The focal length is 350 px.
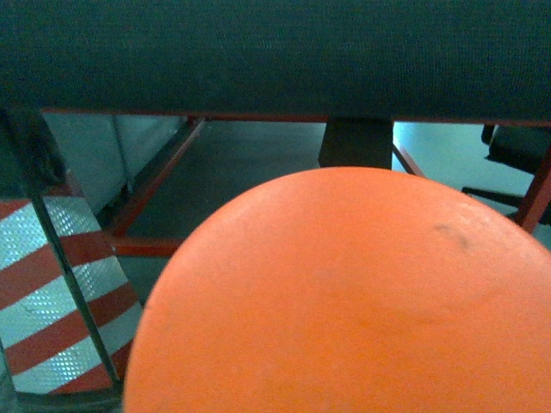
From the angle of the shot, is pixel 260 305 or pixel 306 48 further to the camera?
pixel 306 48

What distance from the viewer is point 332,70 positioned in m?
0.161

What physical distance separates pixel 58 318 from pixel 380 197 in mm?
702

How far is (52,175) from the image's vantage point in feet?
1.819

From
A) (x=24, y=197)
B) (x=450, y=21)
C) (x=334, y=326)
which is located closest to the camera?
(x=334, y=326)

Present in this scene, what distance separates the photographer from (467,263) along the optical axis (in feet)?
0.211

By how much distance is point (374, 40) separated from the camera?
0.509 ft

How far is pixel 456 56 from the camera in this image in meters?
0.160

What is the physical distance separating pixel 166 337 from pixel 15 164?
22.25 inches

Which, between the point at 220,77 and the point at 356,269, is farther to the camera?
the point at 220,77

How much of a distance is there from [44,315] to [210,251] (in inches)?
27.01

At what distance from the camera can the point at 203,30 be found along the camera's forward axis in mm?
160

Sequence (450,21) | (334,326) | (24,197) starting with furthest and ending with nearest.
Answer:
(24,197)
(450,21)
(334,326)

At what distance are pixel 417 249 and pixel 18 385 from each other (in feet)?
2.818

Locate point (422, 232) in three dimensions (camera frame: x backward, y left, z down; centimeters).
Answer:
(-6.8, -2.8, 0.4)

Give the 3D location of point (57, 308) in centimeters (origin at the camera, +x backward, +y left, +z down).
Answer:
(-59.9, 38.7, 16.5)

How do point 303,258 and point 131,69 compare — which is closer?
point 303,258

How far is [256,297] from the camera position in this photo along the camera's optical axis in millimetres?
63

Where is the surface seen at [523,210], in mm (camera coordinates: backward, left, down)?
(-937, -666, -10)

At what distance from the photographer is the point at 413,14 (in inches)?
5.97

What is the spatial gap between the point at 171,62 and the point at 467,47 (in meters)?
0.139

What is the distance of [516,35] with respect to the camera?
0.490 ft
